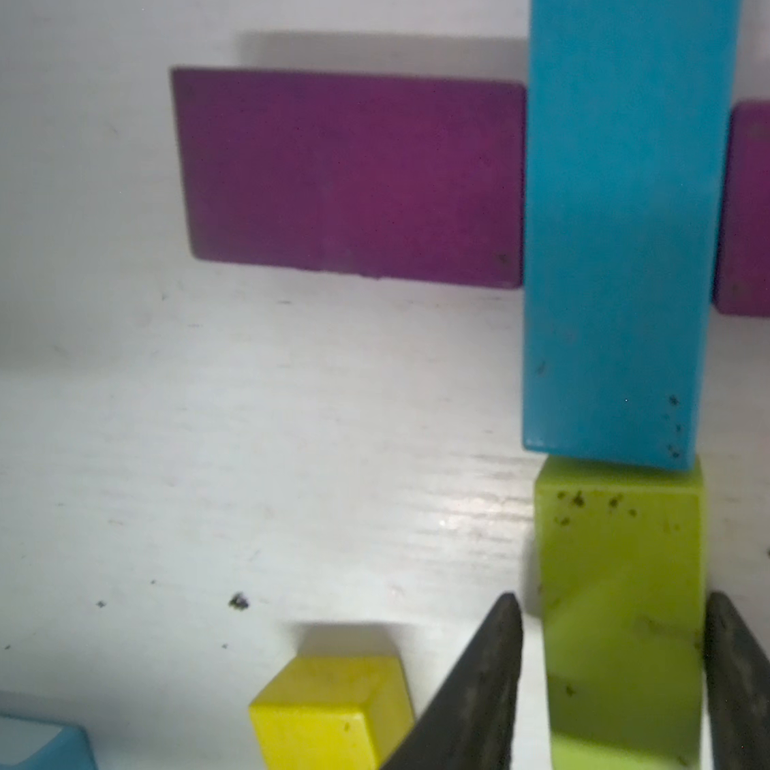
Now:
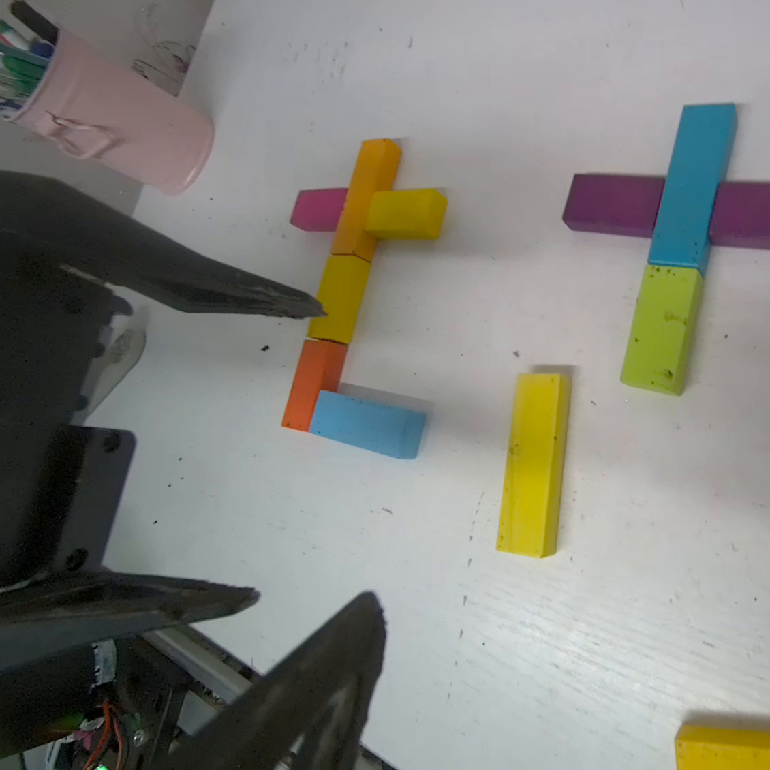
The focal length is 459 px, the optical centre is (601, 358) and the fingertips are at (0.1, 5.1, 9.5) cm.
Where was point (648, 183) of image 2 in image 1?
[464, 106]
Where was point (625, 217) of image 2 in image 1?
[409, 253]
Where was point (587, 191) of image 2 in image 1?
[240, 147]
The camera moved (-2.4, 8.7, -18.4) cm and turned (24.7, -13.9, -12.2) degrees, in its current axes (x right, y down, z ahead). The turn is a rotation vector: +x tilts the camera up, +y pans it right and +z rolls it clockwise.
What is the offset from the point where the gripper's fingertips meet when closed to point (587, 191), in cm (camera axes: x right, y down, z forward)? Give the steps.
Match in image 1: (240, 147)
Lens distortion: small
With the camera's turn undone = (240, 147) rotated by (-24.7, 13.9, 12.2) degrees = (441, 325)
Parallax in x = 441 − 587 = -146 px
Pixels from centre = 441 − 601 = -160 px
Depth = (focal length × move right − pixels from centre × move ahead) ÷ parallax = (459 × (-2.4) − (-160) × (-18.4)) ÷ (-146) = (-1101.6 − 2944) ÷ (-146) = -4045.6 ÷ (-146) = 27.7 cm
Right of the camera ≈ -0.9 cm
Down from the camera ≈ -9.4 cm
From the fingertips = (right, down, depth) − fingertips = (-0.9, -9.4, 27.7) − (0.1, 5.1, 9.5) = (-1.0, -14.5, 18.2) cm
Between the fingers? no
